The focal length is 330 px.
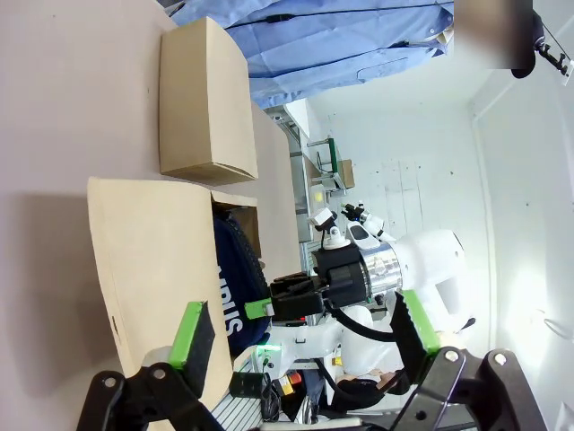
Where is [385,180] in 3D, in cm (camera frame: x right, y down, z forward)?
(106.2, -43.4, 339.1)

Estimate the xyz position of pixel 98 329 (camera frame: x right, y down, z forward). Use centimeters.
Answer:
(-20.1, 11.6, 29.3)

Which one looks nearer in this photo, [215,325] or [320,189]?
[215,325]

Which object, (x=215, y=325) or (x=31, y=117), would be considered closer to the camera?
(x=31, y=117)

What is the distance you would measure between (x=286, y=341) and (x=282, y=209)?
44.0 cm

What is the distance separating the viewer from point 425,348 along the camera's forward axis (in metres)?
0.10

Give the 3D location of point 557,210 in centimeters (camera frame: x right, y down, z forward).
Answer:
(200.8, -7.2, 181.8)

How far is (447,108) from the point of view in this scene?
3.24 metres

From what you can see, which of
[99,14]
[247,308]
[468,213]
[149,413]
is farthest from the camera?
[468,213]

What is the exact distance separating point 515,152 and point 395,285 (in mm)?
2788

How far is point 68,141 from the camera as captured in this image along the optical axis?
0.28 meters

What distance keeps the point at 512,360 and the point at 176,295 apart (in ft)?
0.93

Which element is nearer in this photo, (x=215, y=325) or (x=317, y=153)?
(x=215, y=325)

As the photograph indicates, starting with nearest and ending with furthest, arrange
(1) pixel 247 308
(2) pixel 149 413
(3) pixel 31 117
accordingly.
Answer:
(2) pixel 149 413 → (3) pixel 31 117 → (1) pixel 247 308

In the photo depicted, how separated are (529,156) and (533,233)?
0.64 m

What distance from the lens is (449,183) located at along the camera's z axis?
10.497 feet

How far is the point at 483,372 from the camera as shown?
0.272 ft

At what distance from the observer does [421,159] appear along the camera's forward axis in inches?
129.85

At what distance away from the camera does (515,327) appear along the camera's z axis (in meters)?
2.45

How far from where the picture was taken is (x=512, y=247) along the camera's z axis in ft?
8.40

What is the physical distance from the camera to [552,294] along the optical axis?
6.188ft

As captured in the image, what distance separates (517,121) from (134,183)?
3.02 metres

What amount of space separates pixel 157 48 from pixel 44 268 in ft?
1.22
